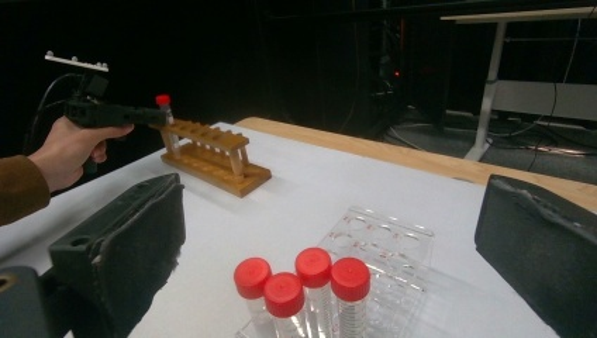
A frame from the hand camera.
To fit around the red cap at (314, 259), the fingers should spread 1.9 centimetres.
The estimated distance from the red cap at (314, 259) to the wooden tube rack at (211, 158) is 42.4 centimetres.
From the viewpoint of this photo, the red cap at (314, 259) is 17.1 centimetres away.
